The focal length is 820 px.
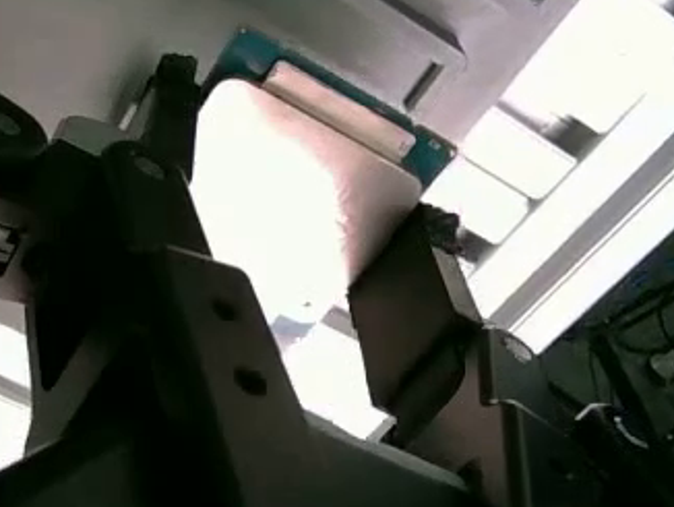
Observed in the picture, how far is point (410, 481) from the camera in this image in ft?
0.29

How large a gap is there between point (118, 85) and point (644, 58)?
126 millimetres

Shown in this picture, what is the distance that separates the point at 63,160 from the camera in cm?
10.7

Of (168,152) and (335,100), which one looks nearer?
(168,152)

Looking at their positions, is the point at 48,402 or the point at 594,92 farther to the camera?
the point at 594,92

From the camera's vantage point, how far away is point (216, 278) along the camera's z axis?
3.56 inches

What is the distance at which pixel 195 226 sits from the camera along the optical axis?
0.332 feet

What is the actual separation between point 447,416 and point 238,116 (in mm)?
58

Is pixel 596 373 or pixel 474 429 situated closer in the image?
pixel 474 429

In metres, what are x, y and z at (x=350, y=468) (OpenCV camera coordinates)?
(0.001, 0.022, 0.084)

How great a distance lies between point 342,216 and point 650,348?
1.27m

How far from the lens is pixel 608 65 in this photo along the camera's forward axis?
0.678 ft

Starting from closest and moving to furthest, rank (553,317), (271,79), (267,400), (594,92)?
(267,400), (271,79), (594,92), (553,317)

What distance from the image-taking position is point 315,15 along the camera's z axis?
0.17m

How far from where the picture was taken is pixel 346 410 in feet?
0.88

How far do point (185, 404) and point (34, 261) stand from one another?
39 mm

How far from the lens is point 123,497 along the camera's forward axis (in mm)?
70

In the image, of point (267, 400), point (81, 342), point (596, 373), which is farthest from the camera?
point (596, 373)

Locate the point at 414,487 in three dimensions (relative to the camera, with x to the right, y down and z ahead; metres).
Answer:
(0.008, 0.024, 0.088)

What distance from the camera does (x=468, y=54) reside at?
192 millimetres

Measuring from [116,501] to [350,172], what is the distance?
3.34 inches

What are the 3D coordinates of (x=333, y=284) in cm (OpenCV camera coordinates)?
(-0.1, 0.6, 15.6)

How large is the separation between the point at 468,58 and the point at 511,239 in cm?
6.0
